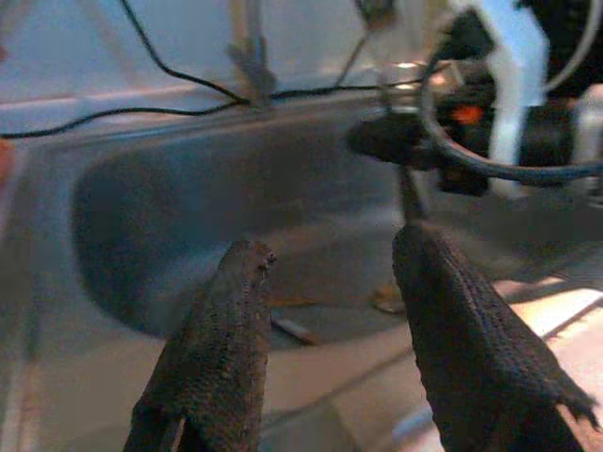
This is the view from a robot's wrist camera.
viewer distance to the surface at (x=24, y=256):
21 centimeters.
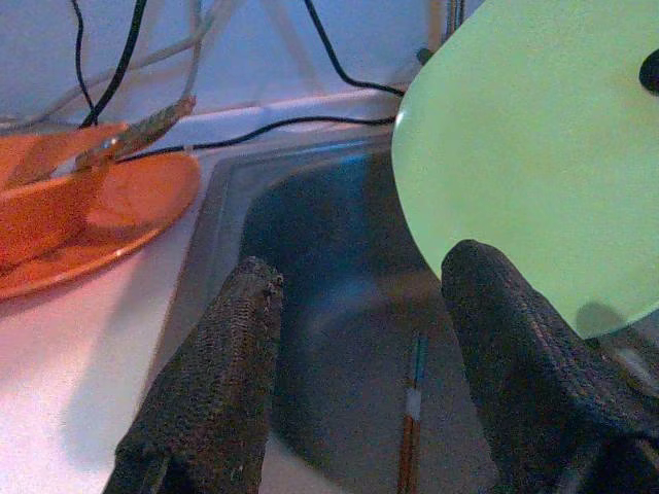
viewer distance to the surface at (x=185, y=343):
7 centimeters.
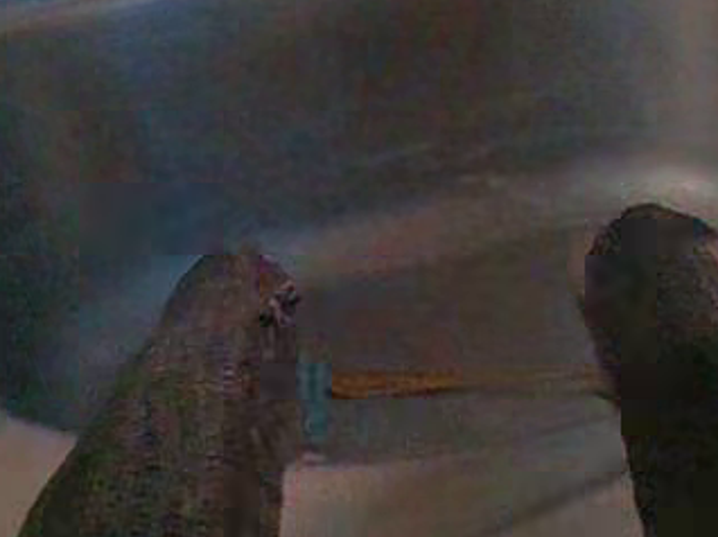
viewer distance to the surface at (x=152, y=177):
46 centimeters.
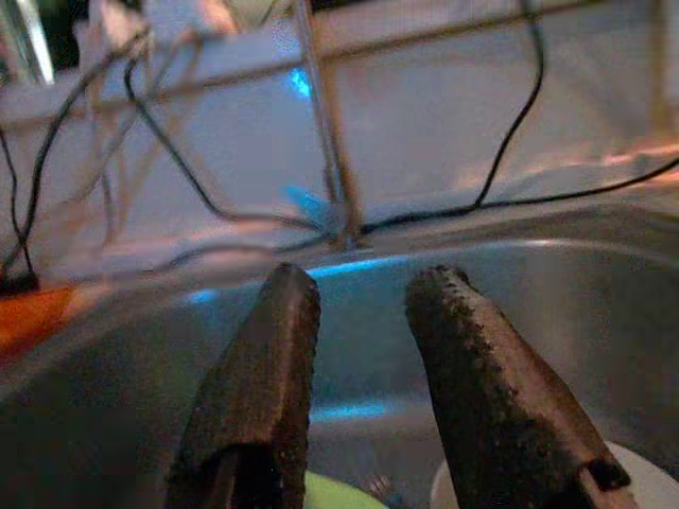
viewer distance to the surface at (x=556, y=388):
6 centimeters.
